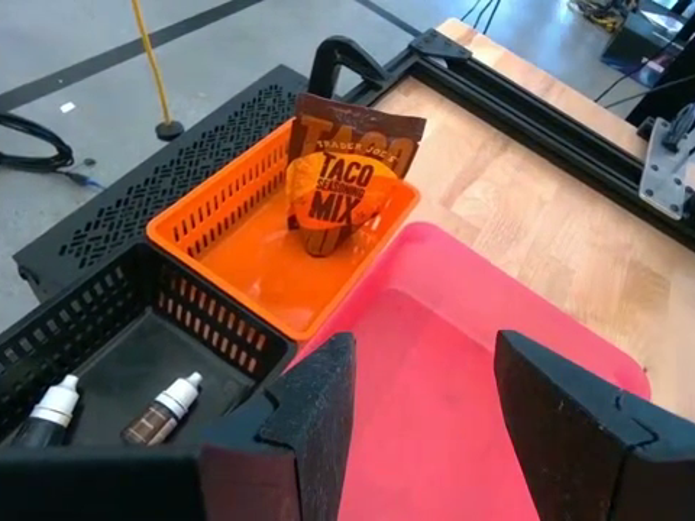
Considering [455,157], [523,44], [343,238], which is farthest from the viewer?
[523,44]

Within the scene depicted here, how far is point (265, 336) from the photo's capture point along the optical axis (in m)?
0.260

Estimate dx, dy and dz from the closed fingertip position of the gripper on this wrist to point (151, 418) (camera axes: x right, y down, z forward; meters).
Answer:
(-0.118, 0.062, 0.139)

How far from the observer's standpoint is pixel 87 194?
1.319 m

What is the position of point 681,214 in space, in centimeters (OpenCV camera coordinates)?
(35.2, -4.8, 46.8)

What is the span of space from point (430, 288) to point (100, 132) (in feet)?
4.688

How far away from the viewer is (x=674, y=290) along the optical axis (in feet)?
1.415

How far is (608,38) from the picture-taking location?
286.6 cm

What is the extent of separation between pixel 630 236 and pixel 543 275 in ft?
0.458

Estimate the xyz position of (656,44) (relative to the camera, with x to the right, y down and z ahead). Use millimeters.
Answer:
(1643, -1152, 2373)

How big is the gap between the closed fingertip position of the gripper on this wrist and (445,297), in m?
0.237

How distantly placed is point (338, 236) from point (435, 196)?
0.418ft

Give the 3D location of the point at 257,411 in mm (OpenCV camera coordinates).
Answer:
(-13, 22, 69)

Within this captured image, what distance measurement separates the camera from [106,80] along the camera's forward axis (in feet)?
5.213

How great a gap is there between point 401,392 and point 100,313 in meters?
0.187

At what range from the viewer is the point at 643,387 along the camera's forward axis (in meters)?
0.277

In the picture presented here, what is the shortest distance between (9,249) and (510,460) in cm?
128.4

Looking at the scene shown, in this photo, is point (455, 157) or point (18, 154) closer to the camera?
point (455, 157)

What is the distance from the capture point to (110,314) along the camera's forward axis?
27.3 centimetres

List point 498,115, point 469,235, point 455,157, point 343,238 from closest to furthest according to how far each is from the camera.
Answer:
point 343,238, point 469,235, point 455,157, point 498,115

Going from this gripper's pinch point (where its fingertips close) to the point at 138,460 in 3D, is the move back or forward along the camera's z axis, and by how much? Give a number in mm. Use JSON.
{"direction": "back", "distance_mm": 72}

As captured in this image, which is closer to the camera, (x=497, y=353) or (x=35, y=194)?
(x=497, y=353)

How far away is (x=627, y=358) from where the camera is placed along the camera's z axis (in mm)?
286

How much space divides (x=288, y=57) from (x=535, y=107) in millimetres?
1588

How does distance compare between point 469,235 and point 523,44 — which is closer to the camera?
point 469,235

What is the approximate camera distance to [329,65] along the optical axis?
0.480 metres

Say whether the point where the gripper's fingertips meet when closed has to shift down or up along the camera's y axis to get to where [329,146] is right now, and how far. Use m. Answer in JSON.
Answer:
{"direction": "up", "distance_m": 0.089}
